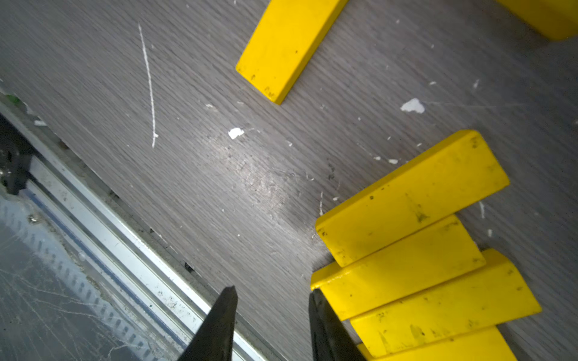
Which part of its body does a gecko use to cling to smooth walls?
A gecko clings to smooth walls with its toe pads, which are covered in tiny hair-like structures.
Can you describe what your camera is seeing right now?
I see several yellow rectangular blocks lying on a dark, scuffed surface, with a few of them grouped together on the right. A silvery metal rail runs diagonally along the left side. The two dark tips of my gripper poke in at the bottom edge.
Please identify which of point (331, 266) and point (483, 160) is nearest the camera.
Point (483, 160)
Find how much deeper point (97, 17) is than point (447, 159) in this image. Answer in millimeters.
52 millimeters
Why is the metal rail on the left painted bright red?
The rail on the left isn't red; it's a bare silvery colour.
What distance is point (254, 36) from the camera at (millimeters)?
107 millimeters
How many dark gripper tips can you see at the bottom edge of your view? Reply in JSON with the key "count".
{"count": 2}
